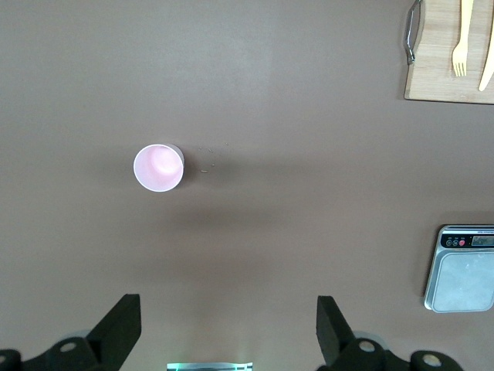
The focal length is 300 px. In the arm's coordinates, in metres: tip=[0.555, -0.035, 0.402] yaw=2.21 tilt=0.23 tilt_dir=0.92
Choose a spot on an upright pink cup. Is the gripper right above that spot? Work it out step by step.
Upright pink cup: at (158, 167)
Spot straight below the gripper: (228, 155)
Gap right in the image: about -0.127 m
Gap up in the image: about -0.015 m
Image right, in the arm's axes = (cos(yaw), sin(yaw)) = (cos(2.21), sin(2.21)) = (-0.597, 0.803)
Image up, in the arm's axes = (-sin(yaw), cos(yaw)) = (-0.803, -0.597)
Move = gap right * image right + gap up * image up = -0.127 * (-0.597, 0.803) + (-0.015) * (-0.803, -0.597) = (0.088, -0.093) m
New position = tip + move = (0.555, -0.035) + (0.088, -0.093) = (0.643, -0.128) m
Length of the move = sqrt(0.088^2 + (-0.093)^2) = 0.128 m
Lined up (within 0.02 m)? 0.128 >= 0.02, so no
